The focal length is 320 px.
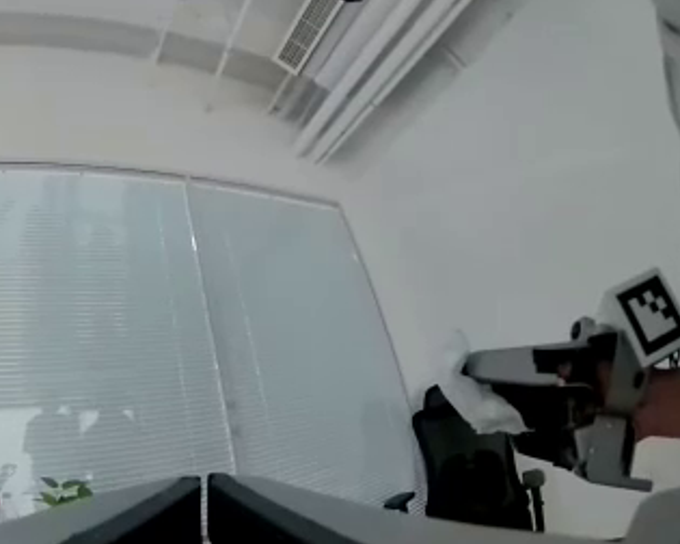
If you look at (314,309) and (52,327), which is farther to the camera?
(314,309)

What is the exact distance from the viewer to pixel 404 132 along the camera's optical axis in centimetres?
247.1

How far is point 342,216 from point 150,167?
133.7cm

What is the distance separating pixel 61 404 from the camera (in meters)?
0.74

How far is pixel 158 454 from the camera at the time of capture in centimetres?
89.9

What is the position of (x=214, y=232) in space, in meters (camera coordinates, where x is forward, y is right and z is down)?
(1.573, -0.613, -0.218)

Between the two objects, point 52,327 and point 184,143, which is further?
point 184,143

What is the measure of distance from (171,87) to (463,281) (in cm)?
223.2

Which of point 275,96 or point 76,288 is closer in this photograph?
point 76,288

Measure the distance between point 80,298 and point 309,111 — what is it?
7.601 ft

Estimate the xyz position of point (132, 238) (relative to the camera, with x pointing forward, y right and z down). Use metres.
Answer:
(1.243, -0.889, -0.180)

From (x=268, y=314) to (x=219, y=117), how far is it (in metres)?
1.46

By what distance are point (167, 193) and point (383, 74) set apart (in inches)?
61.58

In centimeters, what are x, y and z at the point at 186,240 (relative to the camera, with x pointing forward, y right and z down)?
(143.3, -70.7, -16.9)

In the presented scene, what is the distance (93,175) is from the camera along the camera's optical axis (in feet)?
4.12

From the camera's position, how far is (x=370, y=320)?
2.04 m

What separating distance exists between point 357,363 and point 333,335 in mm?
208

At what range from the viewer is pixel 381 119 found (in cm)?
264.2

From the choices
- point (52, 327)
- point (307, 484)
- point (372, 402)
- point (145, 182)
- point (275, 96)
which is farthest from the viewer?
point (275, 96)

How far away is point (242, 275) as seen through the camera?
61.38 inches

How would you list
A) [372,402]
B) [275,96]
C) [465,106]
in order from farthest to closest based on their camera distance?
[275,96], [465,106], [372,402]

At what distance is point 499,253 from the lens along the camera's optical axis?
6.177 ft

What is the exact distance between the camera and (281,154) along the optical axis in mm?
2301
